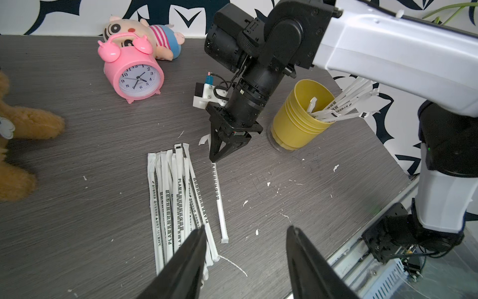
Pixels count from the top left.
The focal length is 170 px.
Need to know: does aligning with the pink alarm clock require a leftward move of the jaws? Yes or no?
Yes.
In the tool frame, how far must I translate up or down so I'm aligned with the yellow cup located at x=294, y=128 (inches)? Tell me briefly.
Shift 2.1 in down.
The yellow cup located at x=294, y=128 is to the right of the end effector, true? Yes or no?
Yes.
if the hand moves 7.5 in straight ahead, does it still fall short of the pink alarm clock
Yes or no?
Yes.
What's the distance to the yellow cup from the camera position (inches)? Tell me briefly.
It's roughly 14.8 in from the lens.
